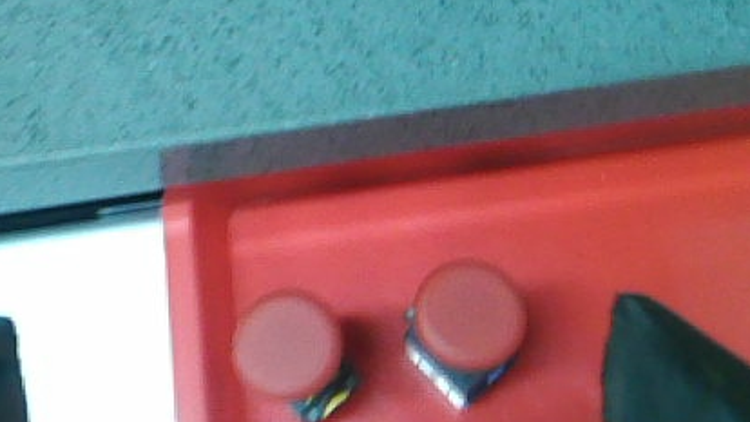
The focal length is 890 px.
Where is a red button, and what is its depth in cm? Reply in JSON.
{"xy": [288, 341], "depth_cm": 30.1}
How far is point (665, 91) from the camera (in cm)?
32.6
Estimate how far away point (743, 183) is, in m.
0.39
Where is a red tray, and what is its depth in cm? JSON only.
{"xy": [749, 216], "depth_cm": 38.4}
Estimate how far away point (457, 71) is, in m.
0.32
